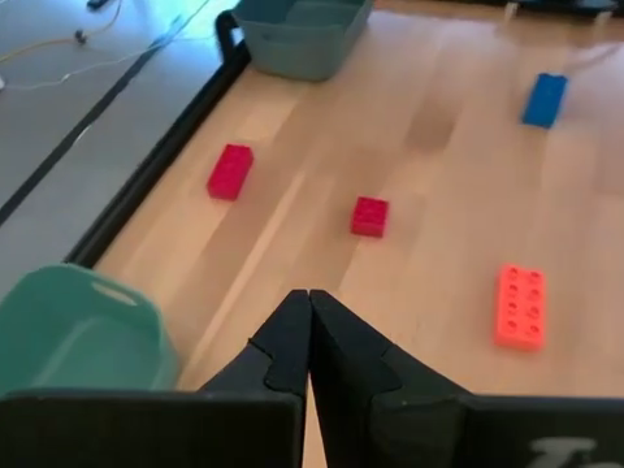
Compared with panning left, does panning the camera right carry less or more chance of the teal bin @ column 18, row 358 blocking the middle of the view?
less
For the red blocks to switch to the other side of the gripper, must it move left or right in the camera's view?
right
